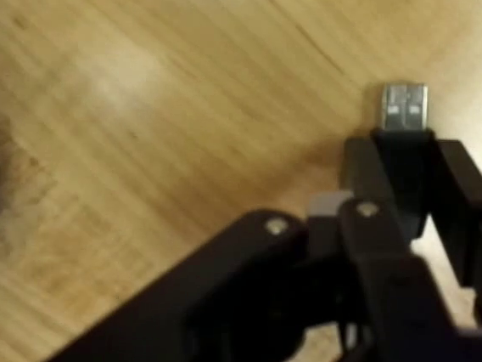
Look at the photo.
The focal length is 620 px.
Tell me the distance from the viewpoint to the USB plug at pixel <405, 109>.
169 mm
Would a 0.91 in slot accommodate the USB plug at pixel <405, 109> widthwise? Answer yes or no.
Yes
